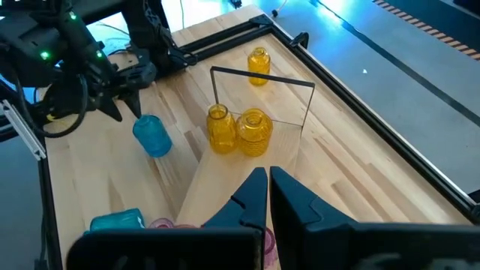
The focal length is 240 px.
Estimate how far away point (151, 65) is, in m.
0.418
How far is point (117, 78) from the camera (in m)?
0.404
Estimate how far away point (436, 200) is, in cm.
49.8
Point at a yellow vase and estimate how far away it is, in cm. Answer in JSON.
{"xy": [259, 57], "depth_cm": 63.5}
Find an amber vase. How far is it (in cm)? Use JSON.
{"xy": [253, 122], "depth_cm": 44.9}
